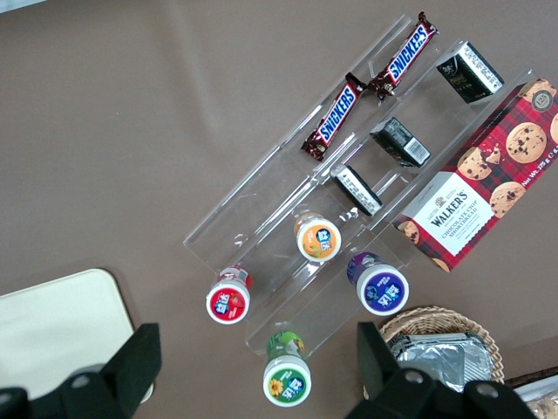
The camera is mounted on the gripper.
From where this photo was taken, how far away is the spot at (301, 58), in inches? Maybe 21.5 in.
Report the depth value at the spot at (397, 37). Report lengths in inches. It's about 21.4 in away.
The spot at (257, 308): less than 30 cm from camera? No
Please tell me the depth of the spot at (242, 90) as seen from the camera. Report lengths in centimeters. 54.9 cm, roughly.
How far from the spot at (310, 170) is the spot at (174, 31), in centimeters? I'd say 30.0 cm.
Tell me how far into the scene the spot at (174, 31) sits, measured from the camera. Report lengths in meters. That's 0.537 m.
